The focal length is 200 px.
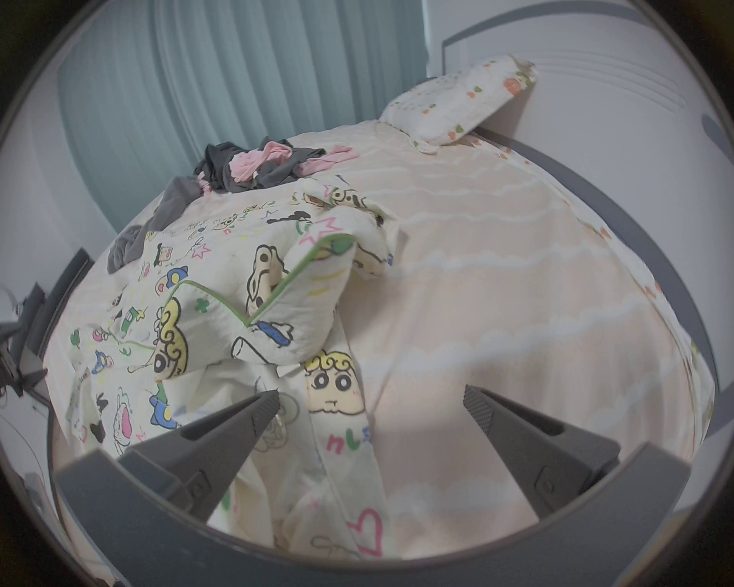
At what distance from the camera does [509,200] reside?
8.93 inches

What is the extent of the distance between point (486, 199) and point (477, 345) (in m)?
0.225

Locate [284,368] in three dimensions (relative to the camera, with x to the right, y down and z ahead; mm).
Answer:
(-48, 44, 107)

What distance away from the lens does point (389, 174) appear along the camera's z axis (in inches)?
11.59

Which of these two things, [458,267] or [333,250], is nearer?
[333,250]

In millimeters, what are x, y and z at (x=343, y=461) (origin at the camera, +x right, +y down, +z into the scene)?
(-11, 78, 75)

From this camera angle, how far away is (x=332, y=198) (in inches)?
7.25

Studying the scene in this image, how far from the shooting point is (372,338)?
121 mm

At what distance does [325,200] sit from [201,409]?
0.686 feet

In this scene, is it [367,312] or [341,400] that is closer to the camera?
[341,400]

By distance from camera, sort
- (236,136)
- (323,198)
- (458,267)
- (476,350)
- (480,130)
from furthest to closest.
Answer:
1. (236,136)
2. (480,130)
3. (323,198)
4. (458,267)
5. (476,350)

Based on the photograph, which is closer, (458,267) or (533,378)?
(533,378)

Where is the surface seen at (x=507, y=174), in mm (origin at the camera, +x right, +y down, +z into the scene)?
(252, -212, 273)

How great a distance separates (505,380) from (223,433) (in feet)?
0.450

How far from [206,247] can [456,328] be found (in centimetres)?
30.6

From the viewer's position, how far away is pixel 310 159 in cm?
36.8

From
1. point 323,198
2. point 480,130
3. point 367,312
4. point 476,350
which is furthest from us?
point 480,130

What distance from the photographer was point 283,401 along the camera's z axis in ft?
0.323

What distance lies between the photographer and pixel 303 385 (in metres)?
0.103

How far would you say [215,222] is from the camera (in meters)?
0.271

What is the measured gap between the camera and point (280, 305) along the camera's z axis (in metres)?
0.092

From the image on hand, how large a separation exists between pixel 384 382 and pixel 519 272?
0.145m

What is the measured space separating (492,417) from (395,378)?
53 millimetres
